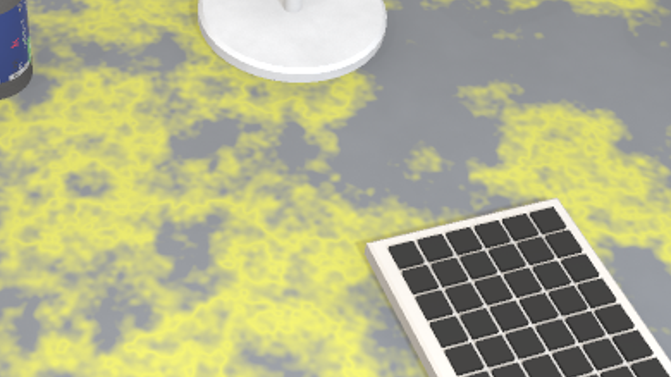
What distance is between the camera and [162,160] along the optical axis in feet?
2.499

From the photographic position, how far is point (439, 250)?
2.357 ft

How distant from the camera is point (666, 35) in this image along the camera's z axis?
90.4 centimetres

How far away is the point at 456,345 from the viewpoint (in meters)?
0.678

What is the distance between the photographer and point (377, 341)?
690 millimetres

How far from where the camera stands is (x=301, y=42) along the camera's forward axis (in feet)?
2.733
